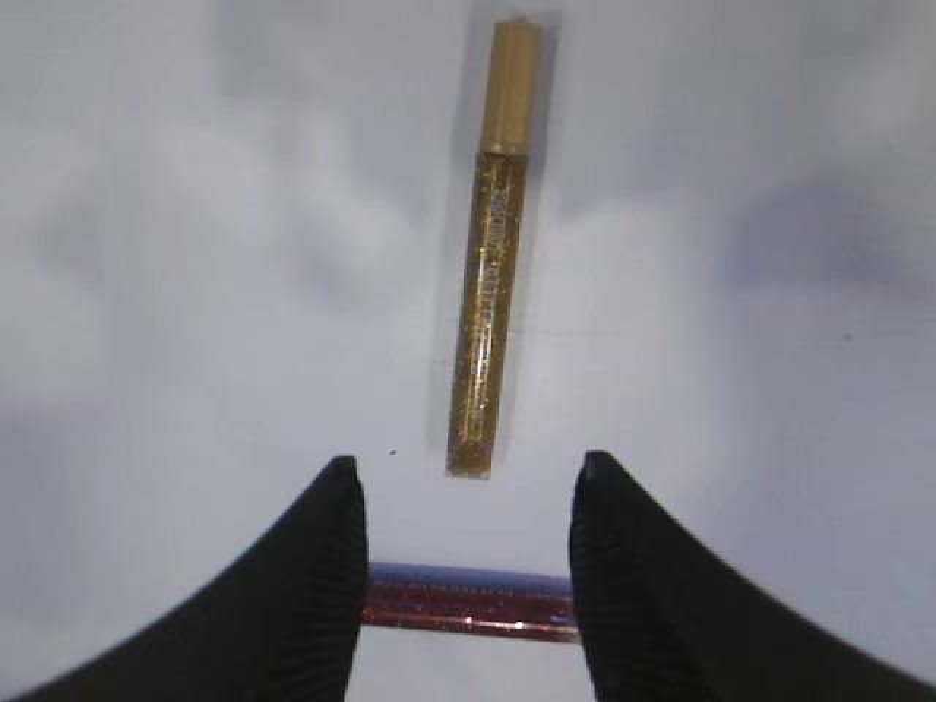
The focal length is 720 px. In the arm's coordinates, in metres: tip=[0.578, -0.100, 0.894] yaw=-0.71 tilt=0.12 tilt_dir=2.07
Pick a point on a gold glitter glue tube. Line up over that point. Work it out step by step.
Gold glitter glue tube: pixel (499, 171)
Spot straight below the gripper: (491, 304)
Offset right in the picture ~ 0.001 m
Offset up in the picture ~ 0.035 m
Picture right, in the arm's axes = (cos(yaw), sin(yaw)) = (cos(-0.71), sin(-0.71)) = (0.758, -0.652)
Picture up, in the arm's axes = (-sin(yaw), cos(yaw)) = (0.652, 0.758)
Move = offset right * picture right + offset up * picture up = 0.001 * (0.758, -0.652) + 0.035 * (0.652, 0.758) = (0.024, 0.026) m
Target = tip + move = (0.578, -0.100) + (0.024, 0.026) = (0.602, -0.074) m
Distance to move = sqrt(0.024**2 + 0.026**2) = 0.035 m
Lined up to begin with (within 0.02 m)? 0.035 >= 0.02, so no
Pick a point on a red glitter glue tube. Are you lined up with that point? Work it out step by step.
Red glitter glue tube: pixel (454, 600)
Spot straight below the gripper: (491, 304)
Offset right in the picture ~ -0.010 m
Offset up in the picture ~ -0.101 m
Picture right, in the arm's axes = (cos(yaw), sin(yaw)) = (cos(-0.71), sin(-0.71)) = (0.758, -0.652)
Picture up, in the arm's axes = (-sin(yaw), cos(yaw)) = (0.652, 0.758)
Move = offset right * picture right + offset up * picture up = -0.010 * (0.758, -0.652) + (-0.101) * (0.652, 0.758) = (-0.073, -0.070) m
Target = tip + move = (0.578, -0.100) + (-0.073, -0.070) = (0.505, -0.170) m
Distance to move = sqrt((-0.073)**2 + (-0.070)**2) = 0.101 m
Lined up (within 0.02 m)? 0.101 >= 0.02, so no
